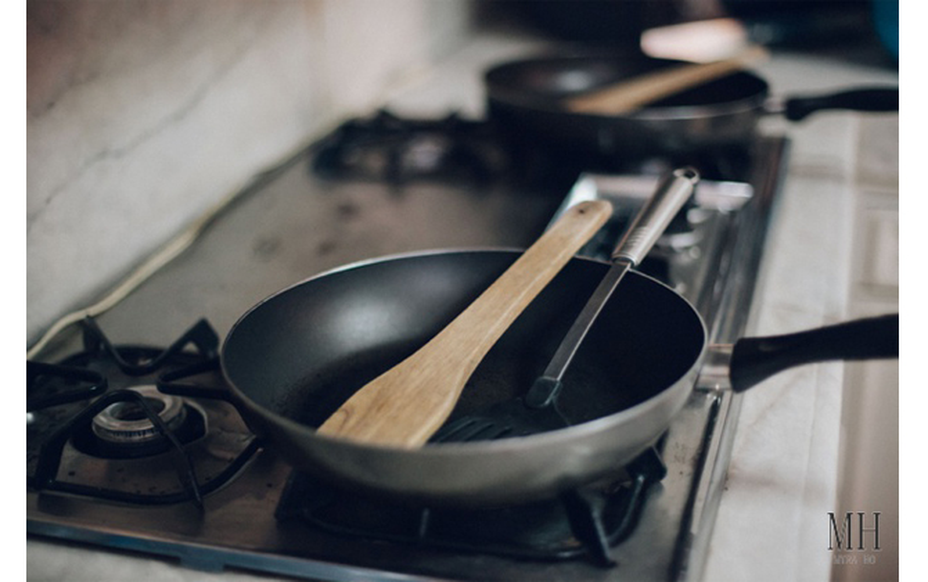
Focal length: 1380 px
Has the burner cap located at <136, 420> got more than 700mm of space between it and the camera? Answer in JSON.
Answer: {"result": true}
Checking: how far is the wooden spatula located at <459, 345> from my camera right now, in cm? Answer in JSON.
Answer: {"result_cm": 82.8}
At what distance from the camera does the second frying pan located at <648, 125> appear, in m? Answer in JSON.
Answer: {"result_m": 1.150}
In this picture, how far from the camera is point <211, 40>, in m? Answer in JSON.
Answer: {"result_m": 1.193}
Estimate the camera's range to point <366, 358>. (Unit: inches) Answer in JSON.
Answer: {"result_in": 35.3}
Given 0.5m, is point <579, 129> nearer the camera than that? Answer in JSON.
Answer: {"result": false}
